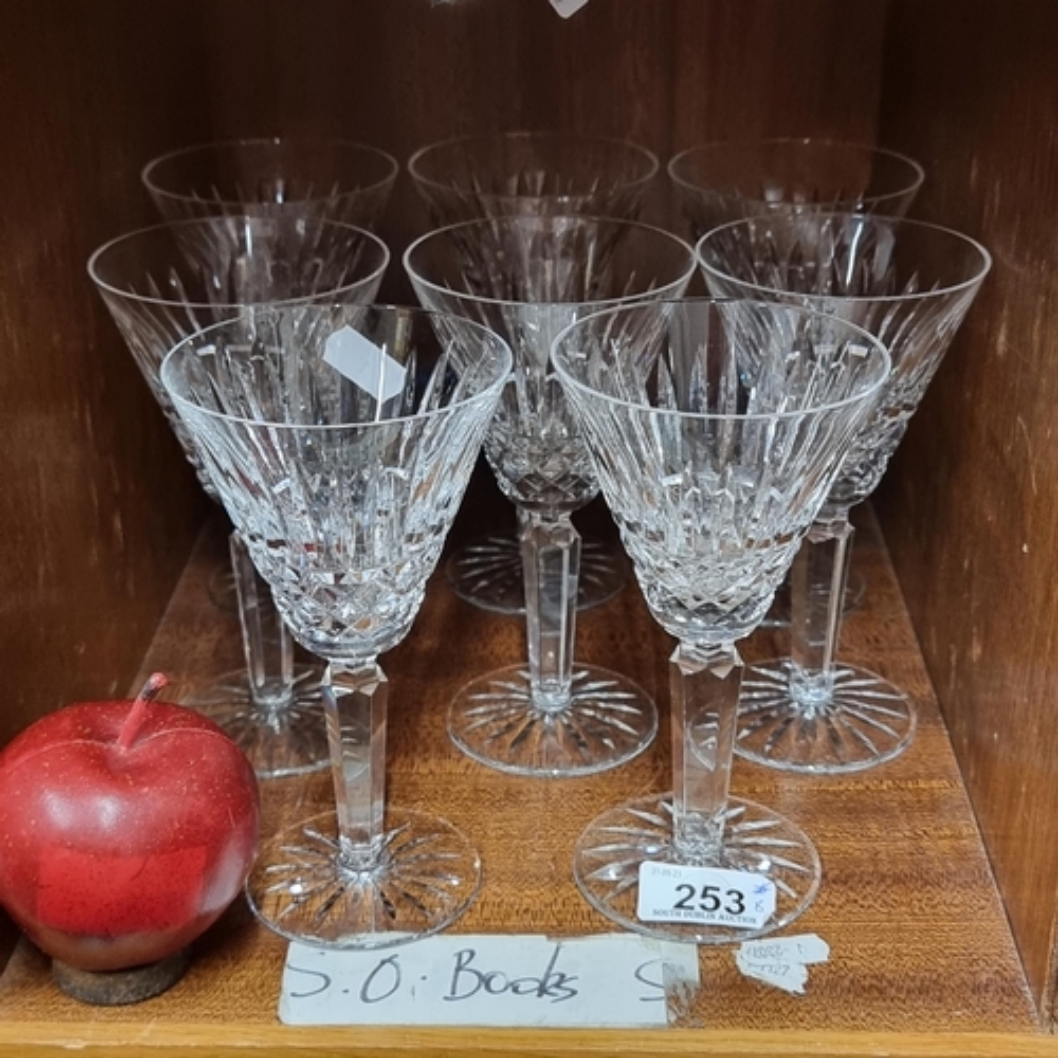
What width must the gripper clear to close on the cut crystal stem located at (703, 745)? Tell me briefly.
Approximately 17 millimetres.
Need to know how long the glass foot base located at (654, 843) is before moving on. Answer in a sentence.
It's about 72 millimetres long.
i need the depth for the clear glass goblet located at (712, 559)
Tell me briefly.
636 millimetres.
